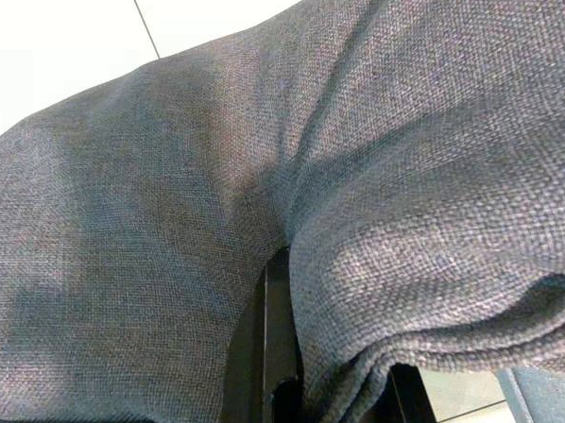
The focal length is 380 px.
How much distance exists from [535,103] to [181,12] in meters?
0.671

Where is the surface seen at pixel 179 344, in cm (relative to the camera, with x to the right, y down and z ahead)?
(-2.5, 3.2, 9.1)

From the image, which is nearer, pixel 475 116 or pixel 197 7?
pixel 475 116

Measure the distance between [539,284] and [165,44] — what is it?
67.9 centimetres

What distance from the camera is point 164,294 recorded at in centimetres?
9.8

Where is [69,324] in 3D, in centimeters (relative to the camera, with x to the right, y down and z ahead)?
(-5.4, 2.9, 9.6)

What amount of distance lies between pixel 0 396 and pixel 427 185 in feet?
0.352

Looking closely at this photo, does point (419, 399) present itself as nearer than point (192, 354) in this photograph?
Yes

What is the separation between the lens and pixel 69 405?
0.300 feet

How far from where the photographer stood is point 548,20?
6.3cm

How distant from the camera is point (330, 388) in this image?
0.204ft

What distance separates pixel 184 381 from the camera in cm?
8.7

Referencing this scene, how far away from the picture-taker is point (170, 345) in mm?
92

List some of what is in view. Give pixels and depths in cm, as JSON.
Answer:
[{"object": "pillow", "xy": [190, 215], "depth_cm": 10.6}]

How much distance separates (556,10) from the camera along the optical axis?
0.063 metres

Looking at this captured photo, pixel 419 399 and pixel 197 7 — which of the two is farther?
pixel 197 7

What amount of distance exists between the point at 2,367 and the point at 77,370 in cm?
1.8

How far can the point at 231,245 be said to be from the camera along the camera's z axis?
10.3cm
